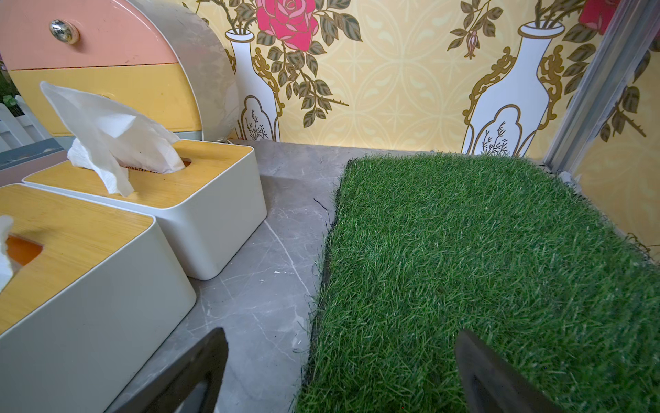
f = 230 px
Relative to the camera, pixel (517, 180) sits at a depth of 14 in.
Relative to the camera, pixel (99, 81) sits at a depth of 12 in.
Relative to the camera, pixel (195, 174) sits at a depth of 10 in.
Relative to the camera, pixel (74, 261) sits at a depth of 6 in.
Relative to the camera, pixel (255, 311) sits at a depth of 9 in.
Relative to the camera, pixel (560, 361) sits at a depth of 7 in.
